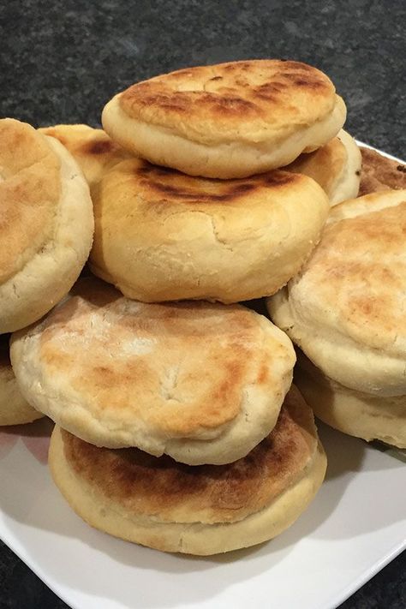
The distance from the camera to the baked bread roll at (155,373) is 14.5 inches.
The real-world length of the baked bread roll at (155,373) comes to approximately 3.9 inches.
